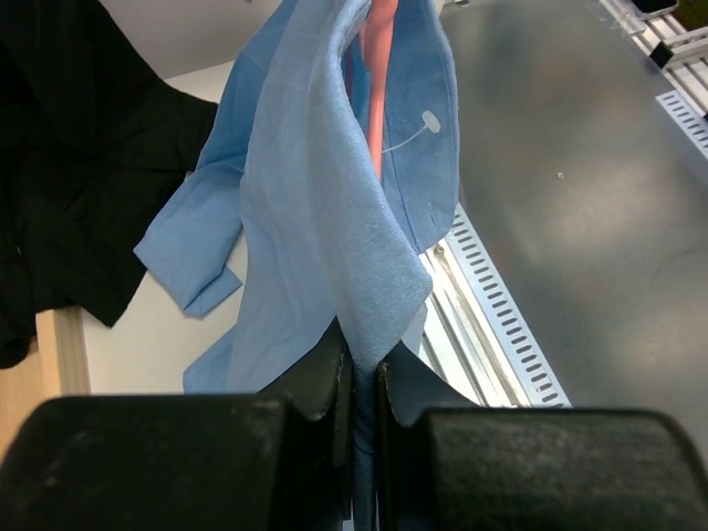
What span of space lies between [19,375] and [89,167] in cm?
25.0

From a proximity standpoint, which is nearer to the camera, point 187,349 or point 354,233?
point 354,233

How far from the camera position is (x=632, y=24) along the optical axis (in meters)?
0.671

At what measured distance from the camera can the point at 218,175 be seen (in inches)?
19.85

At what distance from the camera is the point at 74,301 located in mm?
446

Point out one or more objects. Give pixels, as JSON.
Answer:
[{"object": "shirt", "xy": [322, 211]}, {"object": "pink hanger", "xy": [378, 90]}]

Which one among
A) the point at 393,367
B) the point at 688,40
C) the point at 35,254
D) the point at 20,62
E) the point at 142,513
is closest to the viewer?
the point at 142,513

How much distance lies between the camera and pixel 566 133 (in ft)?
1.921

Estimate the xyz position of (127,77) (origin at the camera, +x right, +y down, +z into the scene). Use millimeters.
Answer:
(-296, -240, 546)

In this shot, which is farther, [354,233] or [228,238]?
[228,238]

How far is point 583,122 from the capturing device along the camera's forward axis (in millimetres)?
593

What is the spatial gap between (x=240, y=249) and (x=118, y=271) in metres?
0.137

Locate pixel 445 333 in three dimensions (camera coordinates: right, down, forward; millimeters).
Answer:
(94, 74, 476)

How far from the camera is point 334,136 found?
0.104 metres

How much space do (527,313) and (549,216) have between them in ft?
0.439

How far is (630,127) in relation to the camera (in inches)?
23.23

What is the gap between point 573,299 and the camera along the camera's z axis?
49.2 cm

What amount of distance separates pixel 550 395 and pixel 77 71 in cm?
58.0
